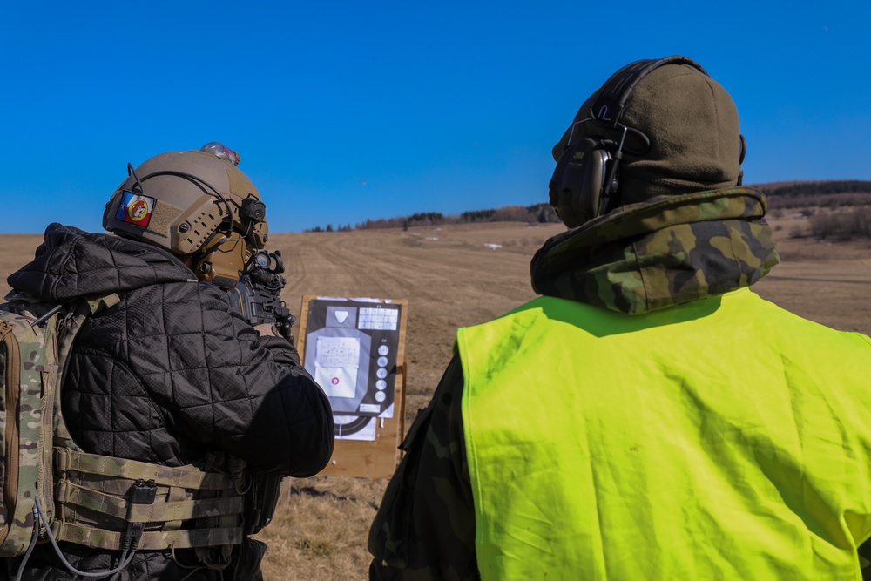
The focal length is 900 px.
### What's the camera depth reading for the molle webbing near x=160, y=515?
1.38 m

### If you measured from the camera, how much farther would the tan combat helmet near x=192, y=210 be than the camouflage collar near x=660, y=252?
0.59 m

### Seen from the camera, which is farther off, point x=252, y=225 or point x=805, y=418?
point x=252, y=225

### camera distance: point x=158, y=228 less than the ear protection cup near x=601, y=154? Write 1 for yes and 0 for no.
0

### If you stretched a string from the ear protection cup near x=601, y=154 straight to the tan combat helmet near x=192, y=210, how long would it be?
0.80 m

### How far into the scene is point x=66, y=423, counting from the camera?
1.38 m

